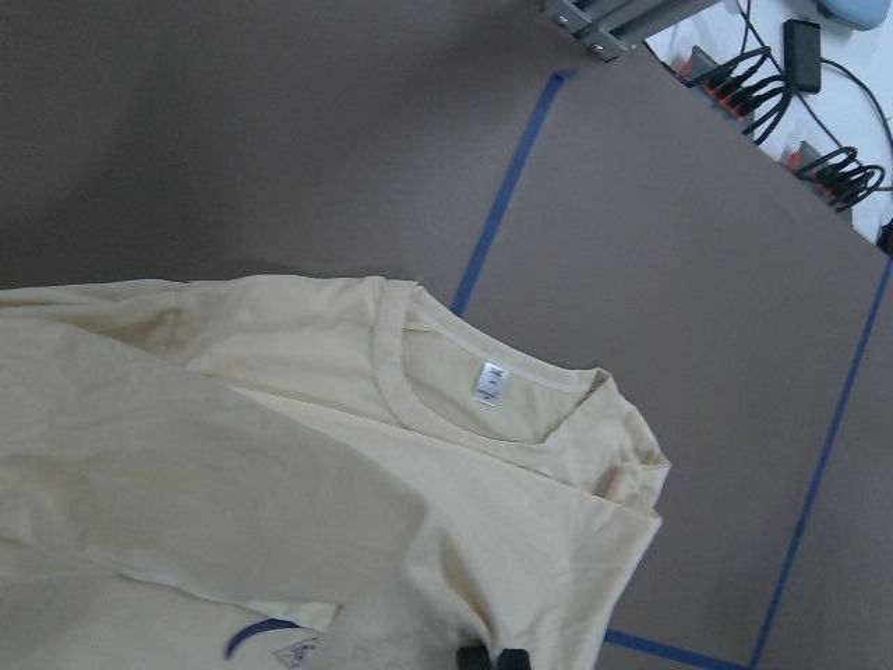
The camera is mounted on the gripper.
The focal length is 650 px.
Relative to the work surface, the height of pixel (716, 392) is 0 mm.
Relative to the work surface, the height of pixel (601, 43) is 17 mm.
